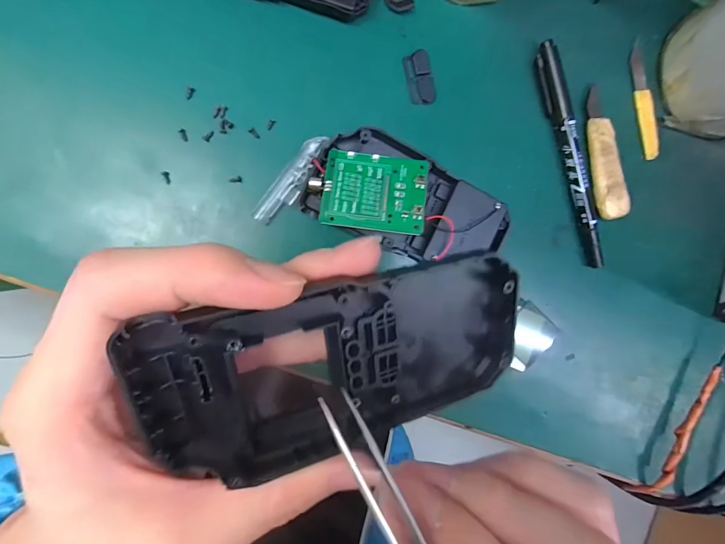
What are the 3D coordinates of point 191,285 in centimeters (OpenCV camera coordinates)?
(-4.0, 0.3, 8.6)

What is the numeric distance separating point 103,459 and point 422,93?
222 mm

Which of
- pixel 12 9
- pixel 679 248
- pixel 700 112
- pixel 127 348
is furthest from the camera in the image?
pixel 679 248

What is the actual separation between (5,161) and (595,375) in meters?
0.364

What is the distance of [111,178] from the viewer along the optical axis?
196 mm

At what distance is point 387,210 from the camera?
0.654ft

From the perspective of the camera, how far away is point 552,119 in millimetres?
226

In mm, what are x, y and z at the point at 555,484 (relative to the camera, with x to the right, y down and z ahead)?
(56, 62, 107)

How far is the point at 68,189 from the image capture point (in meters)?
0.194

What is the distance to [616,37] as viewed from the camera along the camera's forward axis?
232 mm

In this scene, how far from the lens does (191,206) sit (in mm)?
202

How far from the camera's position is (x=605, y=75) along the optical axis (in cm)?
23.2

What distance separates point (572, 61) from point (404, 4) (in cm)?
11.1

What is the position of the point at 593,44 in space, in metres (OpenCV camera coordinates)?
(0.145, -0.142, 0.231)

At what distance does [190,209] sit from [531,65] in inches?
8.59

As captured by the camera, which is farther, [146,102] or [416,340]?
[146,102]

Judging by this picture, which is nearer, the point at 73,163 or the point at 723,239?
the point at 73,163

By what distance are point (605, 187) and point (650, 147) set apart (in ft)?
0.155

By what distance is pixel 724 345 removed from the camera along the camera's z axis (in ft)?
0.803

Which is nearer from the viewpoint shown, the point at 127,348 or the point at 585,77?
the point at 127,348

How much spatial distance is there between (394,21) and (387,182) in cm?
9.6

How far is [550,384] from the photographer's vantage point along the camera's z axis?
24.1 cm

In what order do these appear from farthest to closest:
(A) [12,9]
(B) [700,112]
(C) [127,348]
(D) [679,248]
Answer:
(D) [679,248] > (B) [700,112] > (A) [12,9] > (C) [127,348]
